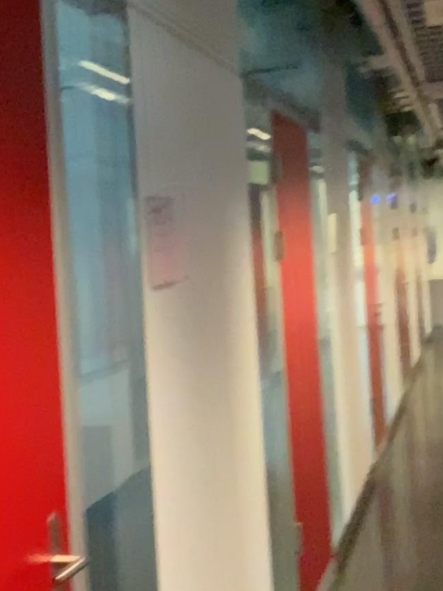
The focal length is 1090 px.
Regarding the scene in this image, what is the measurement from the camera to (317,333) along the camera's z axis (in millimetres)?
4781

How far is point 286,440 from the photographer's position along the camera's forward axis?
4.45 m

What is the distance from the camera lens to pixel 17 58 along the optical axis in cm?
182

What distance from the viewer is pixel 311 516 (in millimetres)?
4742

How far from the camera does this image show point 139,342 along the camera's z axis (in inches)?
96.9

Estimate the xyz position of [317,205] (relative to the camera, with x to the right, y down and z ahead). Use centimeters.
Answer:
(43, -40, 488)

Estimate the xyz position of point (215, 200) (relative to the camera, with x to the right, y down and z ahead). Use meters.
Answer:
(-0.02, -0.28, 3.23)

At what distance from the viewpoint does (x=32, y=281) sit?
1.83 m

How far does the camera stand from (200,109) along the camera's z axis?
3.10 meters

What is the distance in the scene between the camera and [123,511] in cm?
239

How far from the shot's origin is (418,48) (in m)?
4.07
